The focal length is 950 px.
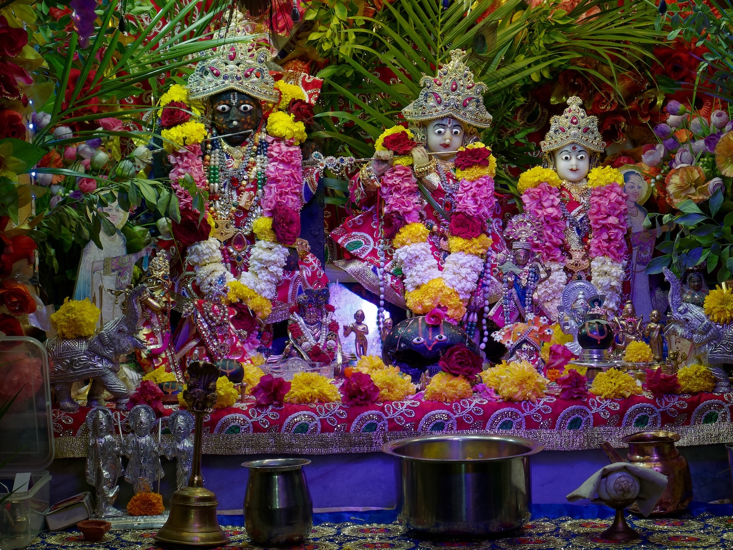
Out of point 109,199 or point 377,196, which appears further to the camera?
point 377,196

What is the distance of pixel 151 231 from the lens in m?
5.35

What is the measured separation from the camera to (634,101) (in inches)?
237

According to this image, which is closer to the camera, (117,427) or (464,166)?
(117,427)

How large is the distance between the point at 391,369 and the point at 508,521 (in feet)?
4.78

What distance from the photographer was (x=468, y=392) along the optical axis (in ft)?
14.6

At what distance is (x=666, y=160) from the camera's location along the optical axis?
557cm

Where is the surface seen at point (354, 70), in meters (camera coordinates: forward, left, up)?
(6.13, 0.08, 1.32)

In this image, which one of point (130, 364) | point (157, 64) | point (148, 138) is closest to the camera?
point (148, 138)

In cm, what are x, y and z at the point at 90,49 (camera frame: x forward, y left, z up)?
(308, 90, 73)

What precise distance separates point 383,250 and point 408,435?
155cm

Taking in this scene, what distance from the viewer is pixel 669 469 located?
11.7ft

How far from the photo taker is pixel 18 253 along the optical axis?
8.08 ft

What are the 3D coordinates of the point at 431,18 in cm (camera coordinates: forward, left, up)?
(600, -41, 163)

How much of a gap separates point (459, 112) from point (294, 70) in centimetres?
116

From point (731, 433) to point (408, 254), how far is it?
1948 millimetres

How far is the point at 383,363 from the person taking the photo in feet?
15.8

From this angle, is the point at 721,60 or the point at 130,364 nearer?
the point at 721,60

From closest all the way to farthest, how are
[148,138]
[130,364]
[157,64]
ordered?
[148,138]
[157,64]
[130,364]

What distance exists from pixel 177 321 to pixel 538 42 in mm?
2770

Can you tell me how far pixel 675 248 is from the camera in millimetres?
4634

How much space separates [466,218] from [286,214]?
1024mm

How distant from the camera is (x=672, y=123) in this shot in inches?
214
